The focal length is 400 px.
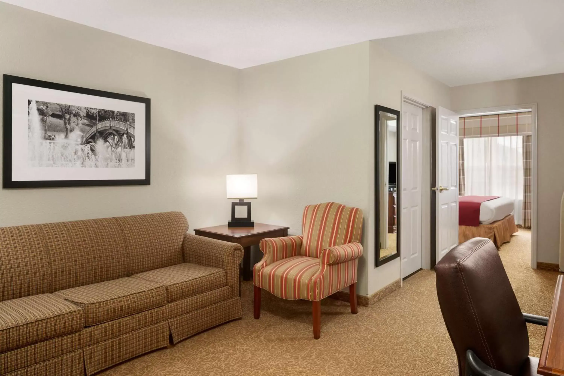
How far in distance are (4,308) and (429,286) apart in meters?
3.62

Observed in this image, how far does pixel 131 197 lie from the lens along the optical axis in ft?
11.2

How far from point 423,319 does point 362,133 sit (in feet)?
5.37

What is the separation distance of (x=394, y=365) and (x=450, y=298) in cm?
146

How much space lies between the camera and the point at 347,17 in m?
2.93

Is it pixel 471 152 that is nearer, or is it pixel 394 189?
pixel 394 189

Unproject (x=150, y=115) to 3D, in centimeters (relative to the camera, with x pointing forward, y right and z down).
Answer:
(351, -117, -65)

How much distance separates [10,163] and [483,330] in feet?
9.75

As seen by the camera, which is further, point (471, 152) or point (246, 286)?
point (471, 152)

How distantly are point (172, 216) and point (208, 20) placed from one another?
1653mm

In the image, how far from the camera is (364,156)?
11.5 feet

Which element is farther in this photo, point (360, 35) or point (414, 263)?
point (414, 263)

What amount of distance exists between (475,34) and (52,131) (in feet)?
11.3

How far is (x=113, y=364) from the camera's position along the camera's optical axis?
7.88ft

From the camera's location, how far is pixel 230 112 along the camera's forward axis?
170 inches

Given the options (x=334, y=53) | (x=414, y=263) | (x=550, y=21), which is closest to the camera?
(x=550, y=21)

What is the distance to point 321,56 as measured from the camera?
3756 mm

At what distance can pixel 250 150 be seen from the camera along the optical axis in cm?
434

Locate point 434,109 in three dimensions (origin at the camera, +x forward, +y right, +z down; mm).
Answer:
(4742, 1829, -947)

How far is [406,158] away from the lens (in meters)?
4.22

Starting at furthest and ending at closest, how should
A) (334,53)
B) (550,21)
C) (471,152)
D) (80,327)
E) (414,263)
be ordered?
1. (471,152)
2. (414,263)
3. (334,53)
4. (550,21)
5. (80,327)

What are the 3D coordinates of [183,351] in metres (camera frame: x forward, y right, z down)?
(2.63, -0.65, 1.09)

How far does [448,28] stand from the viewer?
10.3 feet
